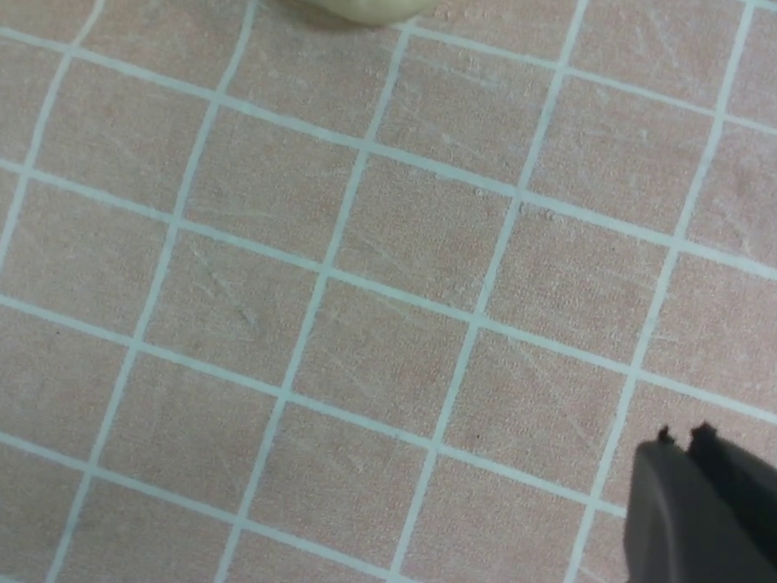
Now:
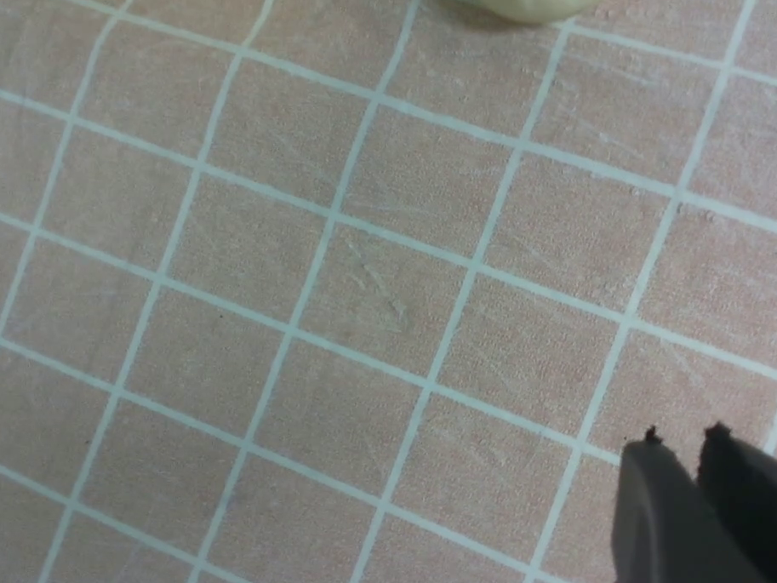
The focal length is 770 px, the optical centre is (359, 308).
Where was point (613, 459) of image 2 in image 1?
[467, 457]
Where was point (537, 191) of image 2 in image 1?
[384, 193]
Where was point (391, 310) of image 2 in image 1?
[241, 318]
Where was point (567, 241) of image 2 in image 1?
[415, 242]
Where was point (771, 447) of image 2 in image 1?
[615, 437]
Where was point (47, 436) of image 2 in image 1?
out of view
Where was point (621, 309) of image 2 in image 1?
[470, 309]
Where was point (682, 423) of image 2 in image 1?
[531, 418]
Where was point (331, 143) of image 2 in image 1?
[172, 146]
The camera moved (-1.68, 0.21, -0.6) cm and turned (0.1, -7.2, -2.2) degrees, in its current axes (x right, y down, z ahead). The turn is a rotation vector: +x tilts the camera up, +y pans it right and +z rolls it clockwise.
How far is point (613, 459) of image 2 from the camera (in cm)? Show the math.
Match in image 1: (467, 457)
Lens distortion: small
Without the rotation = (467, 457) rotated by (-0.1, 7.2, 2.2) degrees = (562, 468)
Parallax in x = 562 − 613 = -51 px
Pixels from centre = 562 − 359 = 203 px
Depth = (focal length × move right − pixels from centre × move ahead) ÷ parallax = (770 × (-1.68) − 203 × (-0.6)) ÷ (-51) = (-1293.6 − (-121.8)) ÷ (-51) = -1171.8 ÷ (-51) = 23.0 cm
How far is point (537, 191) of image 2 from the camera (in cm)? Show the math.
Match in image 1: (384, 193)
Lens distortion: small
Without the rotation = (384, 193) rotated by (-0.1, 7.2, 2.2) degrees = (486, 196)
Parallax in x = 486 − 537 = -51 px
Pixels from centre = 486 − 359 = 127 px
Depth = (focal length × move right − pixels from centre × move ahead) ÷ parallax = (770 × (-1.68) − 127 × (-0.6)) ÷ (-51) = (-1293.6 − (-76.2)) ÷ (-51) = -1217.4 ÷ (-51) = 23.9 cm
